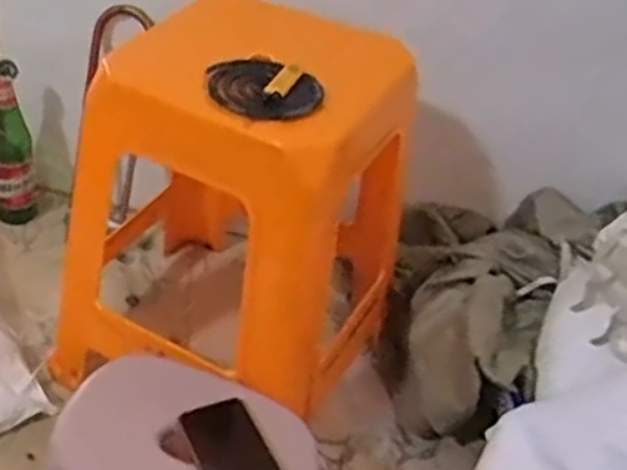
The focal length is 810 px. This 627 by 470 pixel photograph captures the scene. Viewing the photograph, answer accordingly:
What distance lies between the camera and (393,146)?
3.287 ft

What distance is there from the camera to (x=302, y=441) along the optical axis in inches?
34.00

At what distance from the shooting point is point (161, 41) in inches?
34.45

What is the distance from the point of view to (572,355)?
1130 millimetres

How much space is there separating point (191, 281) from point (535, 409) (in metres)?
0.532

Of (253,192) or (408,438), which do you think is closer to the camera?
(253,192)

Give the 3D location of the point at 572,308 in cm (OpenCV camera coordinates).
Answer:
(33.3, 9.7, 115.9)

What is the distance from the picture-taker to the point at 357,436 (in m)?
1.108

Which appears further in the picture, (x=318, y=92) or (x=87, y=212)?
(x=87, y=212)

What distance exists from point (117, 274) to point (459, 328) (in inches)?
22.12

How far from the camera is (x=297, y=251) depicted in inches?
34.53

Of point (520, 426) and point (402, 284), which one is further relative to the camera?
point (402, 284)

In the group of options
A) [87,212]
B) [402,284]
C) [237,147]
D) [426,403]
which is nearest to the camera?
[237,147]

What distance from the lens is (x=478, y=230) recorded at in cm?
142.0

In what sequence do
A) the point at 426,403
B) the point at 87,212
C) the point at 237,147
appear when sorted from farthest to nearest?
1. the point at 426,403
2. the point at 87,212
3. the point at 237,147

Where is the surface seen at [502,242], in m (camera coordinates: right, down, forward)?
(0.268, 0.011, 1.260)

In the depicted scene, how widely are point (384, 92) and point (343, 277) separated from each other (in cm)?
43.1

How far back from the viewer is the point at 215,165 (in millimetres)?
824

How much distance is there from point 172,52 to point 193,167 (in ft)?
0.465

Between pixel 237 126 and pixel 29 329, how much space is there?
0.575 m

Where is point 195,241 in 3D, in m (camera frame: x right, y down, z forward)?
(-0.206, 0.011, 1.400)

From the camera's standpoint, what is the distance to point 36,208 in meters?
1.350

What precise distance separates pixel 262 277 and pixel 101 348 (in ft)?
0.919
